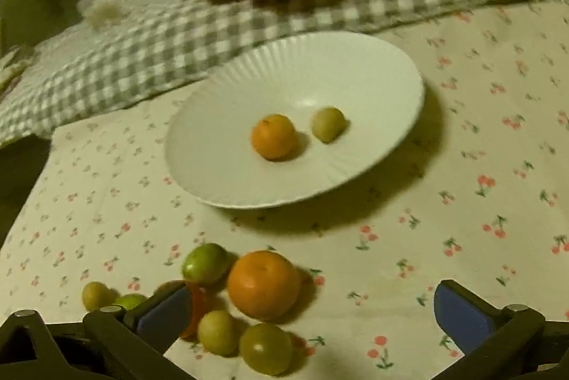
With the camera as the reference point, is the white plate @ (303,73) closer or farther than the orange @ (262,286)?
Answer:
Farther
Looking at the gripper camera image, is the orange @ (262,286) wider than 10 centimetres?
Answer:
No
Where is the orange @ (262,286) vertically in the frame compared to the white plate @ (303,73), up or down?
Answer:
Down
